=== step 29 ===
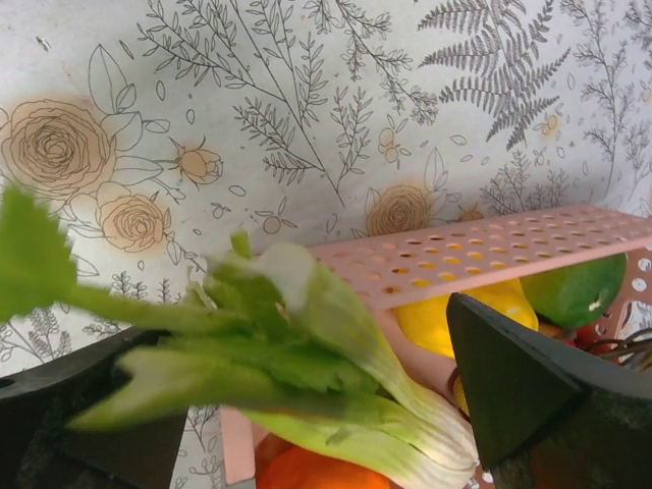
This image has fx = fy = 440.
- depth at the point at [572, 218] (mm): 273
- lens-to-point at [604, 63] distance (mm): 285
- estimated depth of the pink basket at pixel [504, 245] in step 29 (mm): 227
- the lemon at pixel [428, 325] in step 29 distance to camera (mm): 230
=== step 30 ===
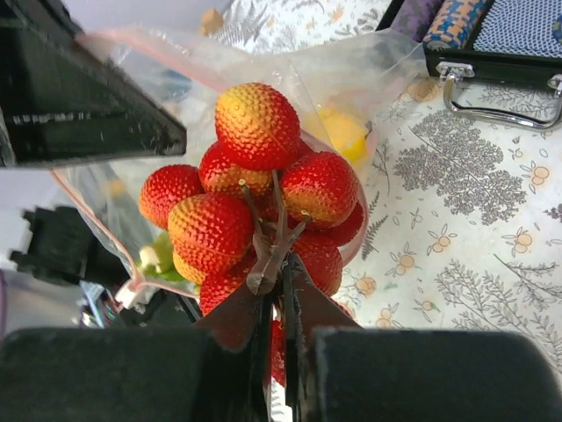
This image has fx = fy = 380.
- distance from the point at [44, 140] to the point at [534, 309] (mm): 340
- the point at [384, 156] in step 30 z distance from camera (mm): 396
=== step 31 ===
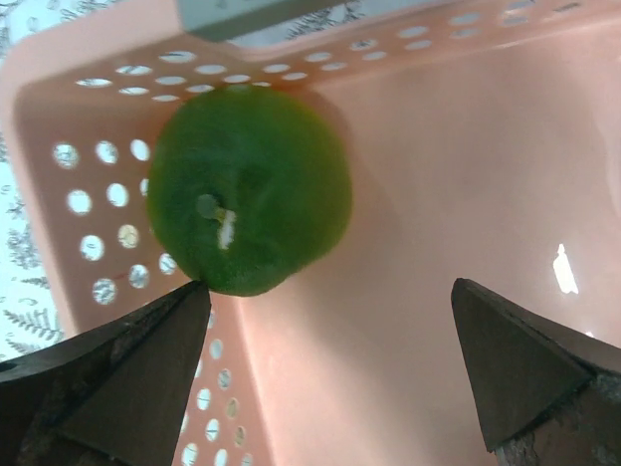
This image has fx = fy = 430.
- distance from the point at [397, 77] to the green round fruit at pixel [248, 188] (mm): 75
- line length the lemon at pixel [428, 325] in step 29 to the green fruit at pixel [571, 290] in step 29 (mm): 100
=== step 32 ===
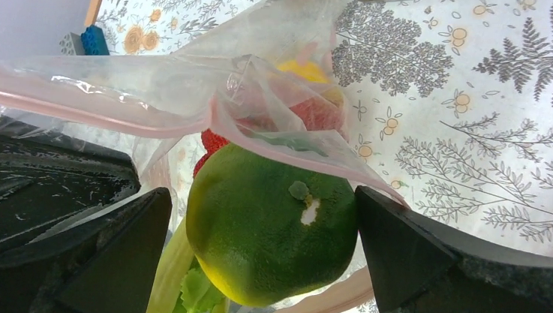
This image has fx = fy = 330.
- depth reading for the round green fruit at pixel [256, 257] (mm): 113
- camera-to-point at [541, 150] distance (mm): 261
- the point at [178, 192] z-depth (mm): 432
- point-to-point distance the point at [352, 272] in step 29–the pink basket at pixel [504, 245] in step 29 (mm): 88
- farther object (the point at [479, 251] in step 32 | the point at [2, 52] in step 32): point at [2, 52] in step 32
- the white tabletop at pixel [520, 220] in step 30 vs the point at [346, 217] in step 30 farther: white tabletop at pixel [520, 220] in step 30
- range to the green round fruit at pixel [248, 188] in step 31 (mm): 132
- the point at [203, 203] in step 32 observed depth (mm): 125
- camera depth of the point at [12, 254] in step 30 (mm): 402
